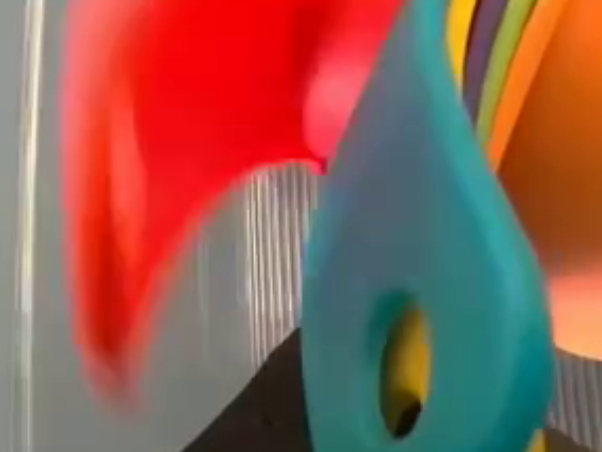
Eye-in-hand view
Operator: What's the 3D distance the spot at pixel (x=64, y=140) to the handles located at (x=423, y=364) (cm)? Return JSON.
Robot: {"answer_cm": 21.1}
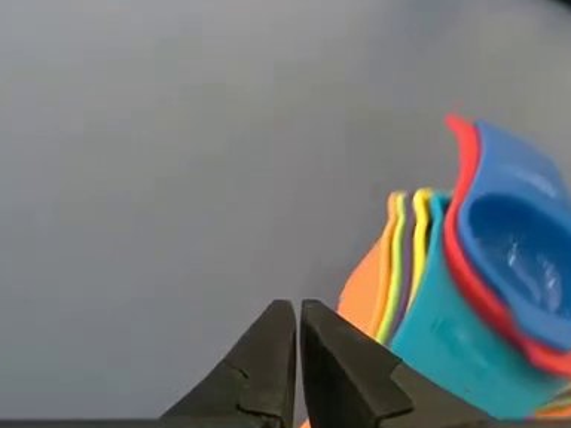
Operator: What's the 3D distance the teal handle located at (x=437, y=354) to the spot at pixel (x=564, y=9) (cm)? Return JSON.
Robot: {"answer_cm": 56.7}
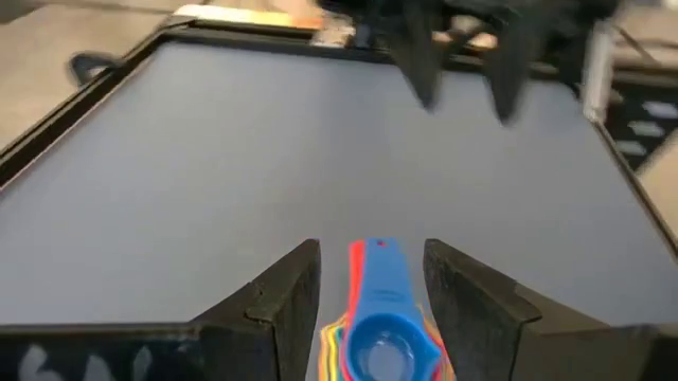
Operator: What's the 3D distance the blue cup located at (x=378, y=339) to the spot at pixel (x=170, y=236) (cm)? Return JSON.
Robot: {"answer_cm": 23.2}
